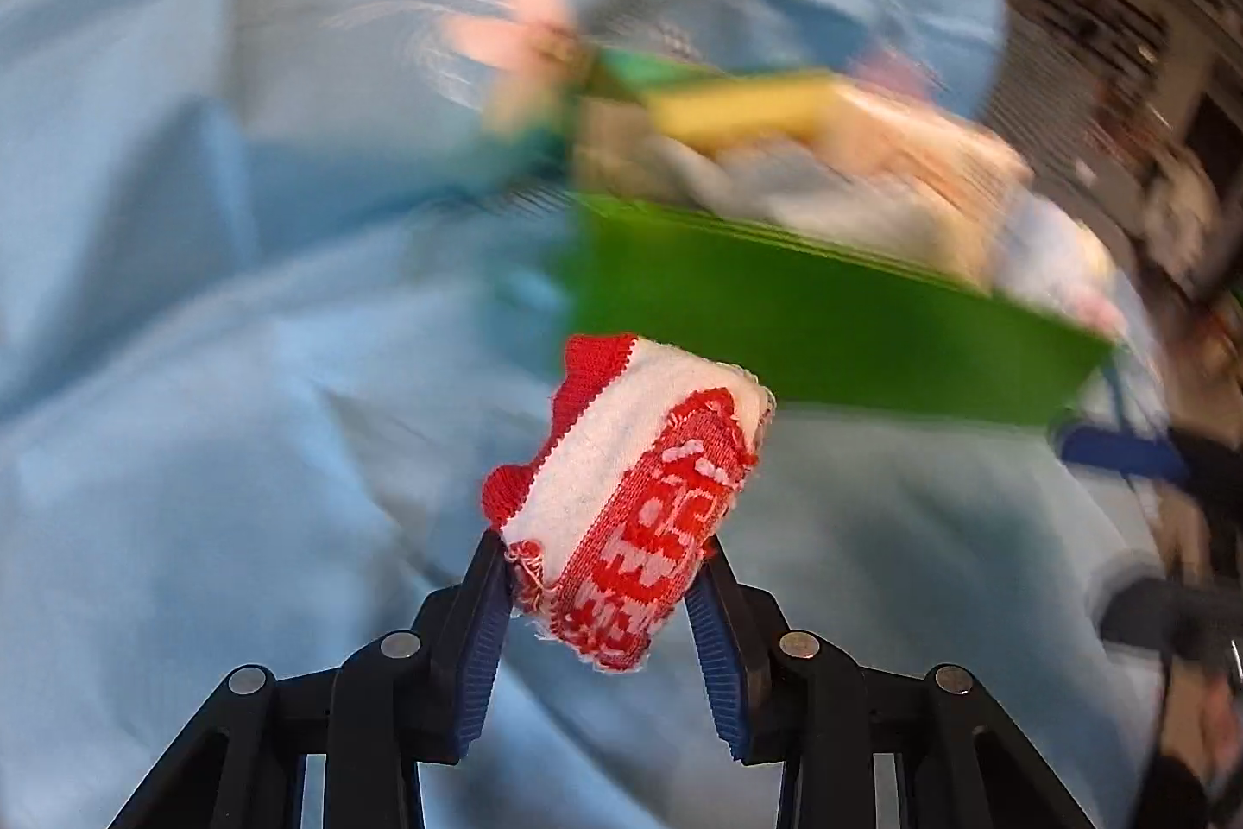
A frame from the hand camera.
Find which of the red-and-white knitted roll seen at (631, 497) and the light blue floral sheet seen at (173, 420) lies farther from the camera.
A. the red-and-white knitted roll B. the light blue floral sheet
B

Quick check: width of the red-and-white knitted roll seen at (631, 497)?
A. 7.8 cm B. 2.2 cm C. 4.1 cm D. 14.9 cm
C

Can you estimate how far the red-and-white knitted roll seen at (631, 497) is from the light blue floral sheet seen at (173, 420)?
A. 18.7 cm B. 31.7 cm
A

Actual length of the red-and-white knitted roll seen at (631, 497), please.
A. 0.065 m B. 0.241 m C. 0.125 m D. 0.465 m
A

